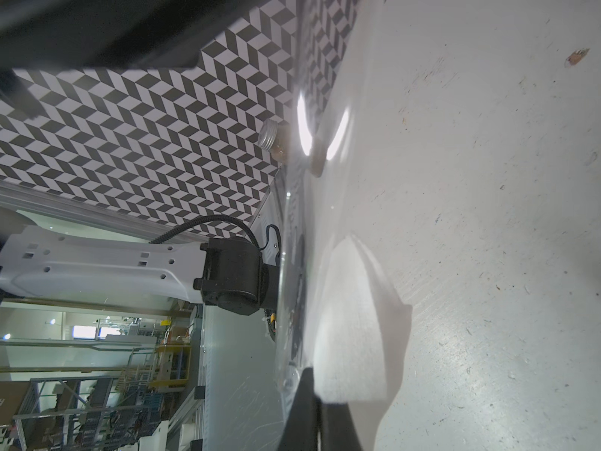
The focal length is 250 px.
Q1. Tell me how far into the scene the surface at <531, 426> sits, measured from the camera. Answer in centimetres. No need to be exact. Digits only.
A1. 15

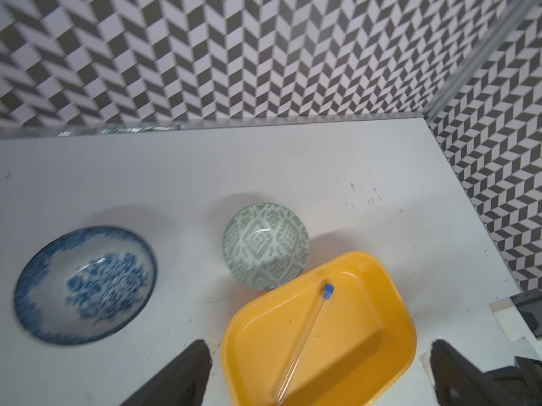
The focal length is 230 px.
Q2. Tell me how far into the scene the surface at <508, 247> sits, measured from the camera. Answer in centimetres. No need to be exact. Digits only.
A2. 47

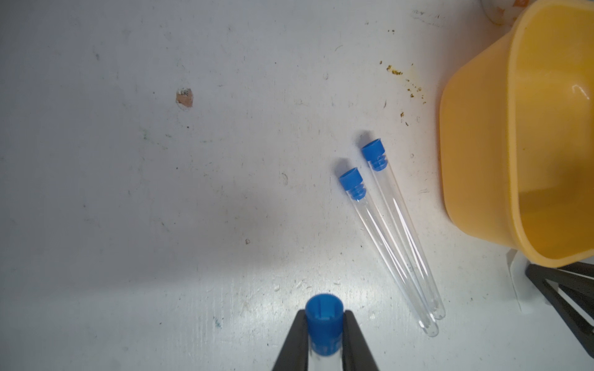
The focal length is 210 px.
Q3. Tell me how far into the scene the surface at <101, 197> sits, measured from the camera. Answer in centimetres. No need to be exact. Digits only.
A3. 12

